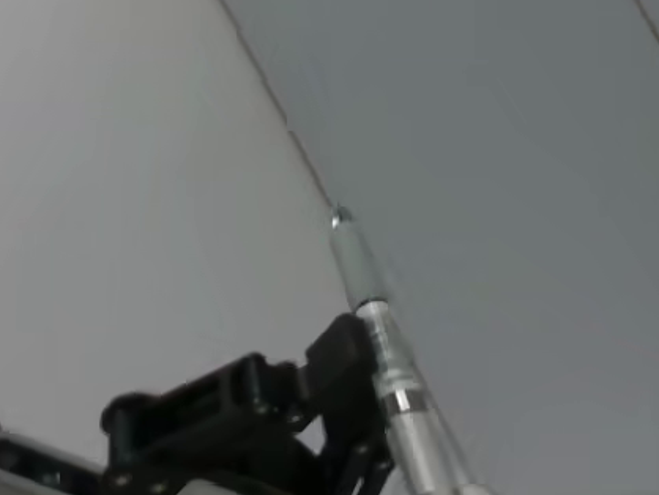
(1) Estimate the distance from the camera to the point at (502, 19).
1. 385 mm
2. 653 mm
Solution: 2
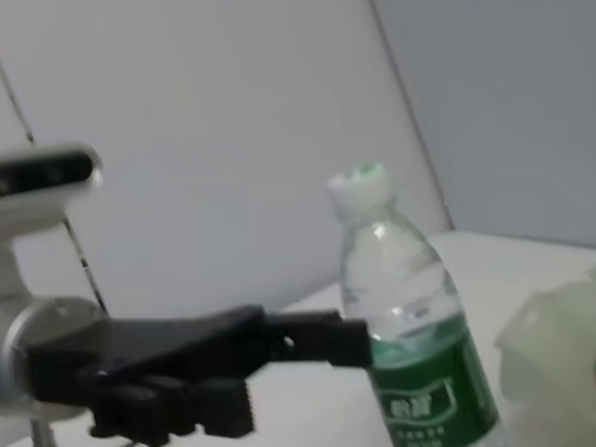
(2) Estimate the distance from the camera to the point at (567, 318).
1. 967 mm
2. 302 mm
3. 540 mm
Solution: 3
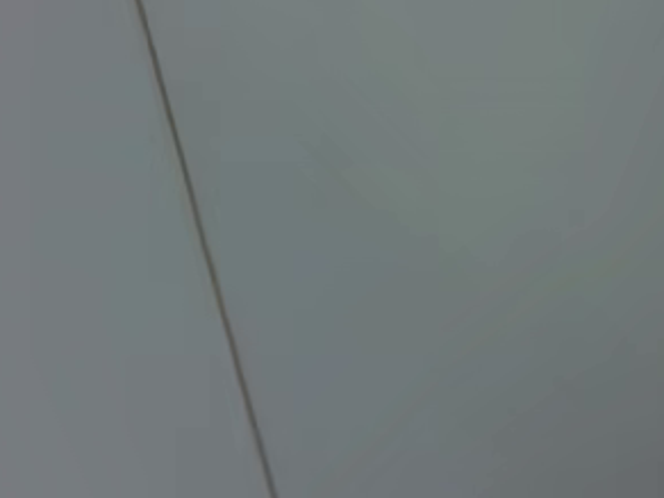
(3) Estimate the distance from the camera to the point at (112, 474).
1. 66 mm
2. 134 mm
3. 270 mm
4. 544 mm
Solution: 4
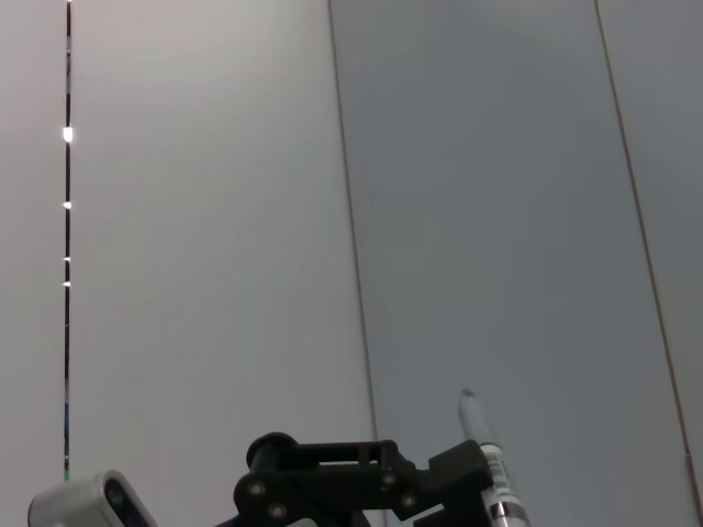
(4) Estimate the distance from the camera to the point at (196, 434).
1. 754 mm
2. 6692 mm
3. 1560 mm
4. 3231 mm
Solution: 1
